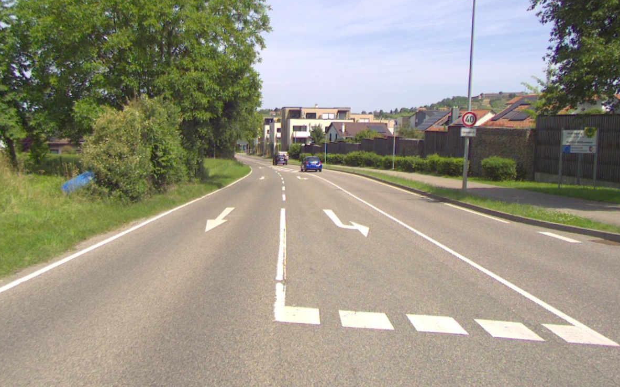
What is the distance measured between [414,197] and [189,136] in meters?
9.30

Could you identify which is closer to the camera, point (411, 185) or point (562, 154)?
point (411, 185)

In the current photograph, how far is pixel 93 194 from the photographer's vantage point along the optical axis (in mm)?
12484

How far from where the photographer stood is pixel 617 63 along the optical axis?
15.4 meters

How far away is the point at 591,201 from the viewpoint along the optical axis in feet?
59.8

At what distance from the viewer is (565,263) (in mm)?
8421

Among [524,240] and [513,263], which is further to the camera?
[524,240]

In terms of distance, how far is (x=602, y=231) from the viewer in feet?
39.3

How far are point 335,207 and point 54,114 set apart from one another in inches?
494

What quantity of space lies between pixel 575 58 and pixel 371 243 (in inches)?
465

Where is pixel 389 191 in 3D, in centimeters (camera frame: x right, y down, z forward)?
(338, -10, 2372)

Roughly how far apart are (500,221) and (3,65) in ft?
62.2

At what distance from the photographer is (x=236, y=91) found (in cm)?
2110

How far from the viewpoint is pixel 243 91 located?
830 inches

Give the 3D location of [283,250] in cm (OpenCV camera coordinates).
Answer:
(-44, 85, 817)

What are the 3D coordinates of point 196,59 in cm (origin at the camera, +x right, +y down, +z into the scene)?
(-475, -539, 2108)

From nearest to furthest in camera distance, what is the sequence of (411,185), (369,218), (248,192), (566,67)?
(369,218) < (566,67) < (248,192) < (411,185)

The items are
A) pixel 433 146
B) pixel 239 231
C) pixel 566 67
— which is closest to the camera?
pixel 239 231

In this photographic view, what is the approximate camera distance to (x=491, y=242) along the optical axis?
1010 cm

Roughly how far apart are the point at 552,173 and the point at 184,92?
20.3m

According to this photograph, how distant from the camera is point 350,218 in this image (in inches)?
506

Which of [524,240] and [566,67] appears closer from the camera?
[524,240]

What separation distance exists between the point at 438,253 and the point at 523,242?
2.43m
